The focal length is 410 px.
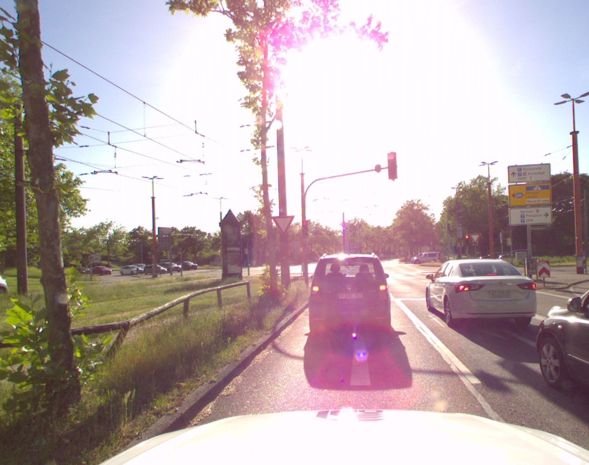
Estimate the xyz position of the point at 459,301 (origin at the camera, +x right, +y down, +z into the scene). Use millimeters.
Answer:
(3411, 1409, 7942)

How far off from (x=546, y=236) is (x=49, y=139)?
72.0 m

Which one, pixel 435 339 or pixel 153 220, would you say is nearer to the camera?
pixel 435 339

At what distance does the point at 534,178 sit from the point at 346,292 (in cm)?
1790

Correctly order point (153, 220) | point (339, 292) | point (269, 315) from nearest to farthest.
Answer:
point (339, 292)
point (269, 315)
point (153, 220)

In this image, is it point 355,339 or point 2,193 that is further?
point 2,193

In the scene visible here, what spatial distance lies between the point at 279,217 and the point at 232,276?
13.4 m

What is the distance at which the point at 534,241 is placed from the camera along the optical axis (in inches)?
2614

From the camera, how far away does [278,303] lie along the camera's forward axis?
1233 centimetres

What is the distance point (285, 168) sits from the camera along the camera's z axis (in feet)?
49.4

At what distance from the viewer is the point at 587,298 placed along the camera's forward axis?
12.7 ft

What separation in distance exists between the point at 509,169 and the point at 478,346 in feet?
58.5

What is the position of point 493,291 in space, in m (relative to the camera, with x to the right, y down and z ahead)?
(4.04, 1.19, 7.75)

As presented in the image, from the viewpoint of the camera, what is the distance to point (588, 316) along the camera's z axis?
3.68 m

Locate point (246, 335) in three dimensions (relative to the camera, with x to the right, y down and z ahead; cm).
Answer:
(-82, 184, 737)

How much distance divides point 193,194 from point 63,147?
19473mm

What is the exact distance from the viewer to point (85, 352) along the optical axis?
4.06 meters

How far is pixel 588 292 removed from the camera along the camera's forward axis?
3839 mm

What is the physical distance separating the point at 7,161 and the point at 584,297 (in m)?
29.9

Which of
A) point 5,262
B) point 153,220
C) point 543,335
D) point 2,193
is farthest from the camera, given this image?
point 5,262

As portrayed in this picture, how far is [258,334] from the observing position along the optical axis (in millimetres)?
7588

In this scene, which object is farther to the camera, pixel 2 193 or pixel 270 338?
pixel 2 193

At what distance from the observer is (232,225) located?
31.1 metres
